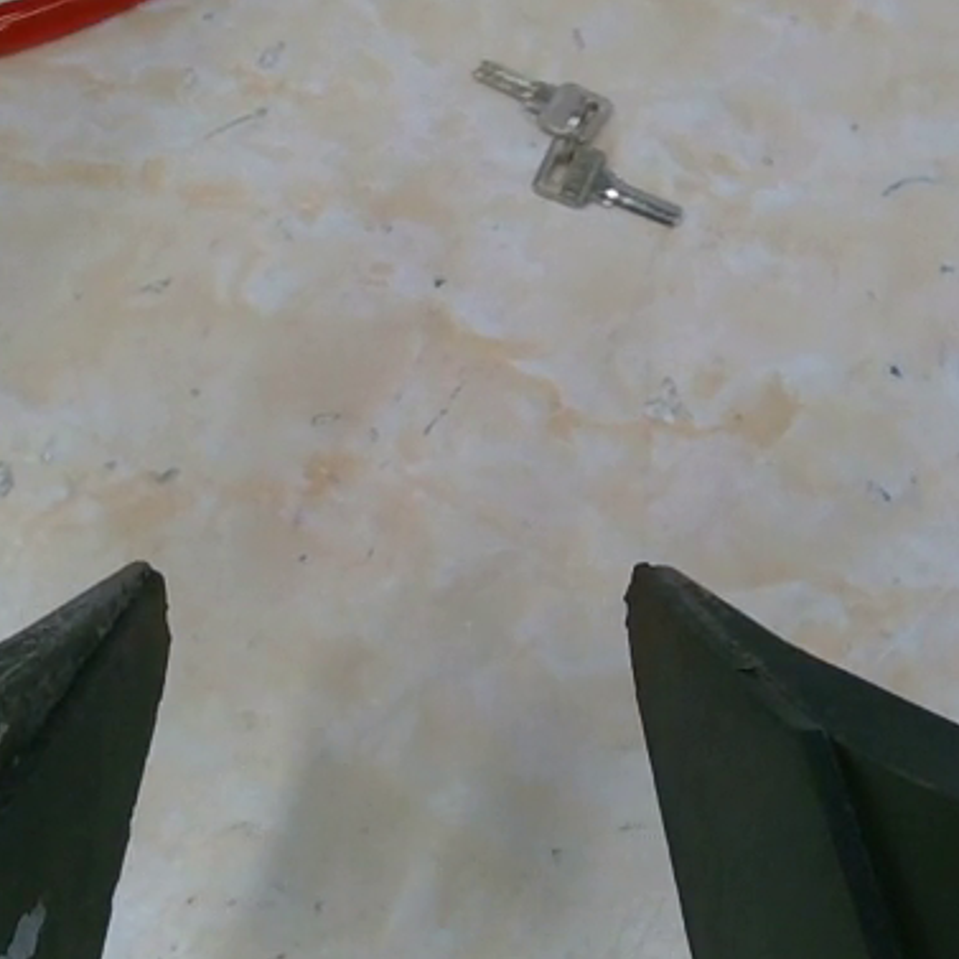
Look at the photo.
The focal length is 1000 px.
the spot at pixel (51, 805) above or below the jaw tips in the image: below
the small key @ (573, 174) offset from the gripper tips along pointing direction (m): 0.156
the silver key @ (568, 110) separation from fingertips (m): 0.184
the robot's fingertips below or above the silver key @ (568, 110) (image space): below
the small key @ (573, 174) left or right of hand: right
